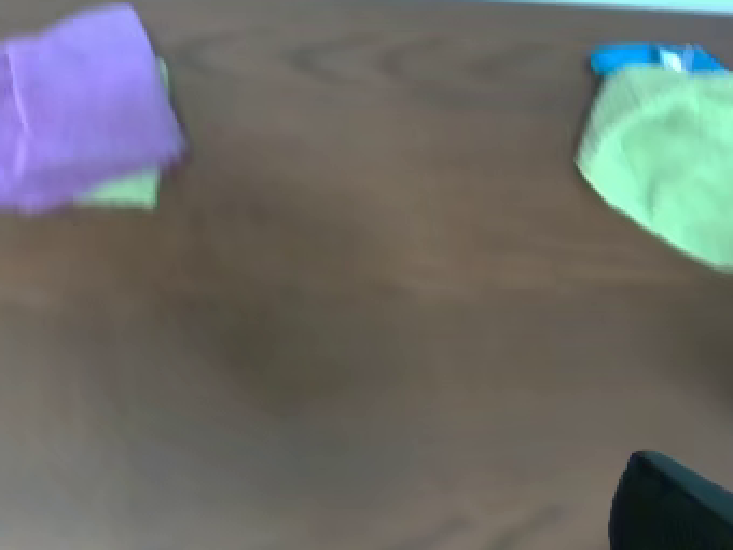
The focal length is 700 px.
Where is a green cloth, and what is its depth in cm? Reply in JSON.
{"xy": [690, 156], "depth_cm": 67.5}
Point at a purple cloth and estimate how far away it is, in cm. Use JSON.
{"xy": [52, 102], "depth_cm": 49.9}
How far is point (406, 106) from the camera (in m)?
0.687
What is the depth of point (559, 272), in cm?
62.9
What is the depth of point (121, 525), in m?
0.472
